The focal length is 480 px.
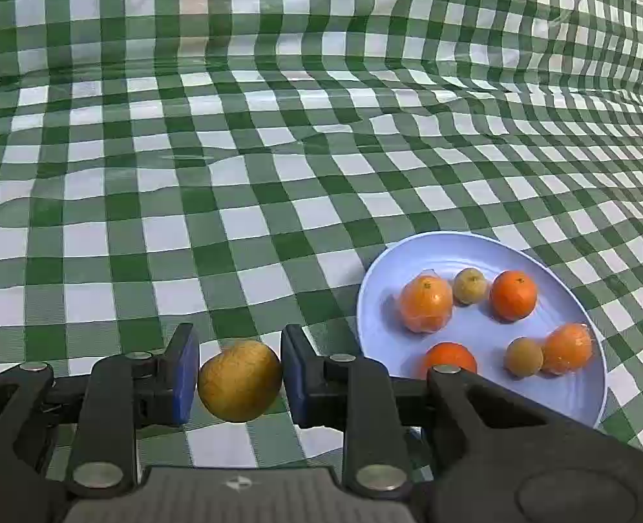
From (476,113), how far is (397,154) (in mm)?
176

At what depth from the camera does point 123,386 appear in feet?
0.277

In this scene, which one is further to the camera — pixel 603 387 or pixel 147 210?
pixel 147 210

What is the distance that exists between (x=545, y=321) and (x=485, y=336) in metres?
0.063

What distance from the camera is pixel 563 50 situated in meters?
0.718

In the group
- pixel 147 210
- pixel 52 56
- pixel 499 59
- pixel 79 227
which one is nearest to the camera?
pixel 79 227

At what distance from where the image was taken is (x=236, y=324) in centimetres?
31.3

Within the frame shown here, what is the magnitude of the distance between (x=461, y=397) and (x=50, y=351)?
257 millimetres

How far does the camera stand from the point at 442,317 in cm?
31.5

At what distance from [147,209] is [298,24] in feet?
1.073

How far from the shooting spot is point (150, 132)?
0.429 m

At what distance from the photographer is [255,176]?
41.2 centimetres

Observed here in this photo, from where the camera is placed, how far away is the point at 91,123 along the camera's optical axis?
0.419m

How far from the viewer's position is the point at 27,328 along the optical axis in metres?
0.262

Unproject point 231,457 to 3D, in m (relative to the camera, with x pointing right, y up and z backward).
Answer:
(-0.045, -0.108, -0.244)

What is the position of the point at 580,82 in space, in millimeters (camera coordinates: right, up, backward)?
(509, 320, -776)

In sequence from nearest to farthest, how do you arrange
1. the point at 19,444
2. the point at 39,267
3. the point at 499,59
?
the point at 19,444 → the point at 39,267 → the point at 499,59

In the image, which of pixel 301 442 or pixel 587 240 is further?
pixel 587 240

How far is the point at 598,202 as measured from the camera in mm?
514

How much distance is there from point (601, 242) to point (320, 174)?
0.325m

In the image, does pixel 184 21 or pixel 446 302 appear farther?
pixel 184 21

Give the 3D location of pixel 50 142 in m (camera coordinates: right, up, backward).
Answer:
(-0.251, 0.109, -0.388)

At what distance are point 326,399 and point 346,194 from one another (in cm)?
33.5
